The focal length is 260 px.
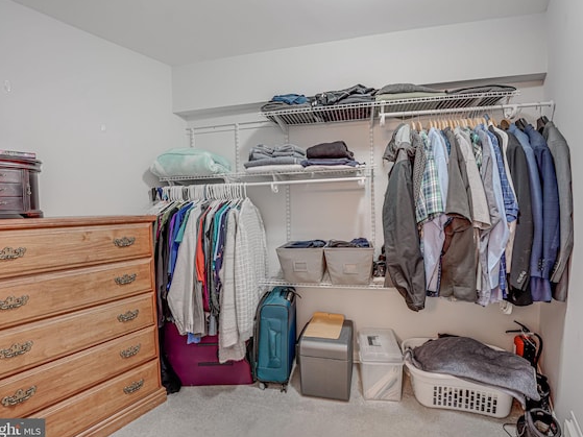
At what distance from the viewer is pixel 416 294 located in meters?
1.27

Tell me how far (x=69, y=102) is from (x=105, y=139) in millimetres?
266

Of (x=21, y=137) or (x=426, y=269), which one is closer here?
(x=426, y=269)

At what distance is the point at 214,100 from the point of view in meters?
2.14

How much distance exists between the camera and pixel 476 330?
68.5 inches

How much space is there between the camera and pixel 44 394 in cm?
122

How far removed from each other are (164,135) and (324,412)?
7.67 feet

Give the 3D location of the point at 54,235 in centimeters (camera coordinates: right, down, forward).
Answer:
(-108, 8, 126)

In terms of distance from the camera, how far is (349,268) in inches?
61.2

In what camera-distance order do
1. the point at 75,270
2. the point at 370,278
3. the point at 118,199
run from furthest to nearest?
1. the point at 118,199
2. the point at 370,278
3. the point at 75,270

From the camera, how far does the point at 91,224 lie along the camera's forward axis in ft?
4.49

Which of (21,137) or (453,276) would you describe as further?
(21,137)

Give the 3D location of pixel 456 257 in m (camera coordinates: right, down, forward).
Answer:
(0.83, 0.19, 1.24)

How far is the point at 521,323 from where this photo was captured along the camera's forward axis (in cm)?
165

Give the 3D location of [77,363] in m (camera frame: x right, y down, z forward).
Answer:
(-1.03, 0.70, 1.31)

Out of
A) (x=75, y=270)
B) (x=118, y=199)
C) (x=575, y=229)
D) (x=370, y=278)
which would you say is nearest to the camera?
(x=575, y=229)

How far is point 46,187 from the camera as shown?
1.63 meters

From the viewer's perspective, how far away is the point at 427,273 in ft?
4.22

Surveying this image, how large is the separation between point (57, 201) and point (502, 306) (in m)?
2.74

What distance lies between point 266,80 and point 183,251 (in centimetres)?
141

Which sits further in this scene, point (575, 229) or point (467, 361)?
point (467, 361)

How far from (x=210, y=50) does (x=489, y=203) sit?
2148 mm

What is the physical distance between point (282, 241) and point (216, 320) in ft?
2.46
